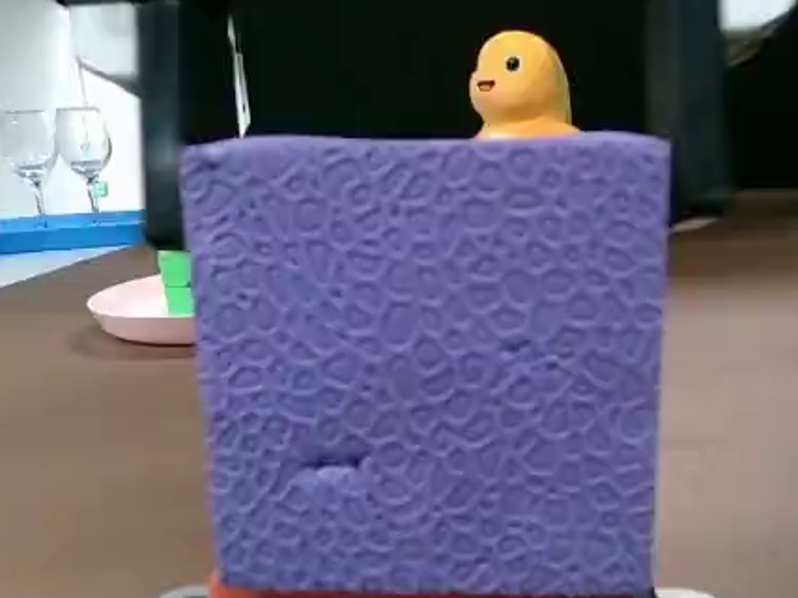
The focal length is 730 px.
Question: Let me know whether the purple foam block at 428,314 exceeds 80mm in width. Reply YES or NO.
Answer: NO

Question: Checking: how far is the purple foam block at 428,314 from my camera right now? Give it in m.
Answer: 0.087m

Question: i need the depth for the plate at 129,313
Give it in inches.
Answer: 19.8in

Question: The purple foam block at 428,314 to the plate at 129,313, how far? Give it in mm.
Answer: 482mm

